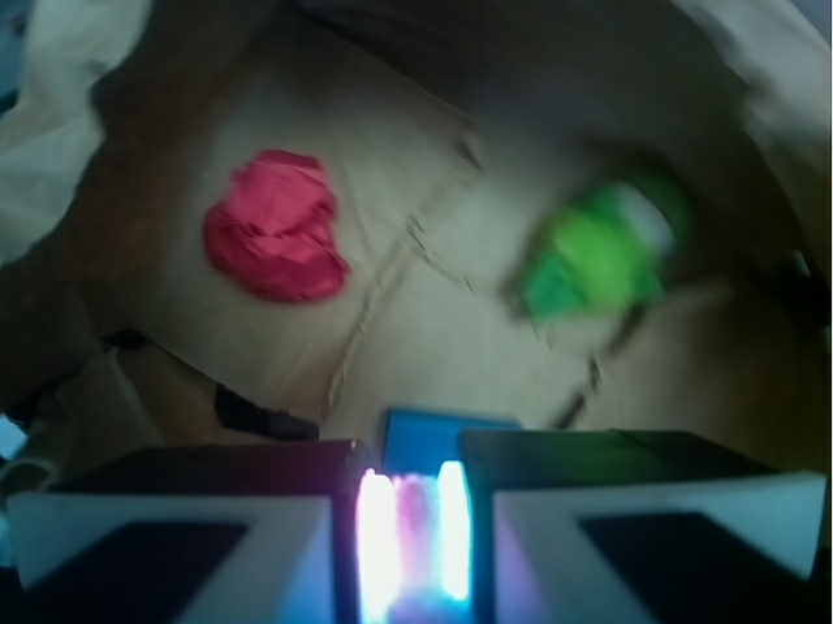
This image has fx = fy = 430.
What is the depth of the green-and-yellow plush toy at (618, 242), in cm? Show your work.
Real span ≈ 7.2 cm
Edges: (510, 279), (689, 219)
Span in the image = √((689 − 510)² + (279 − 219)²) = 189 px
Depth = focal length × real span ÷ span in the image = 430 × 7.2 ÷ 189 = 16.4 cm
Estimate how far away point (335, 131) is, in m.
0.177
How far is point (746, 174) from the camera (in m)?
0.157
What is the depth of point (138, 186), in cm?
15.9
